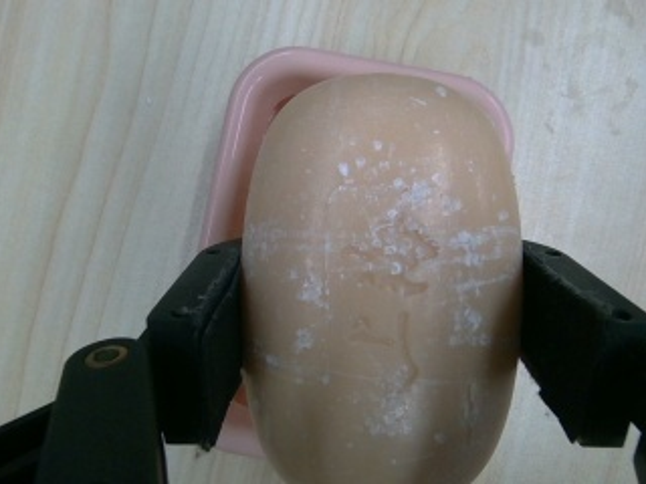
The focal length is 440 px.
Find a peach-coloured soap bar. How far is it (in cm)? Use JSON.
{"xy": [382, 222], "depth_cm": 7.4}
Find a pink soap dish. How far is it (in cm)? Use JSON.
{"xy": [293, 67], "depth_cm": 13.3}
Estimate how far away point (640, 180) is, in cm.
15.7
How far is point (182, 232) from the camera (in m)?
0.16
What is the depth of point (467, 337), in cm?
7.6
